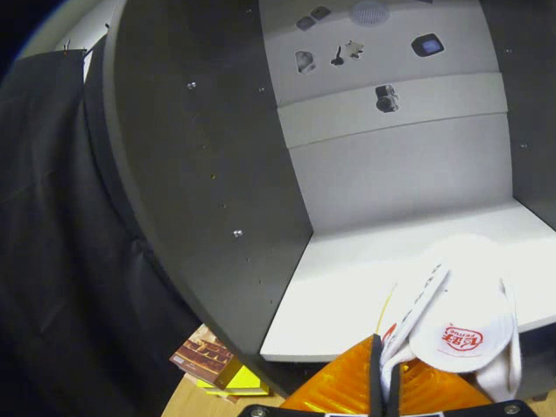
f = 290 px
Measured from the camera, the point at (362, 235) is 16in away.
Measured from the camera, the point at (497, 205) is 13in away.
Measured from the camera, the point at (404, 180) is 16in away.
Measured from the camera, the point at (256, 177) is 13in away.
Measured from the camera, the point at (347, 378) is 4in away.
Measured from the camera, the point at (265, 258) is 13in away.
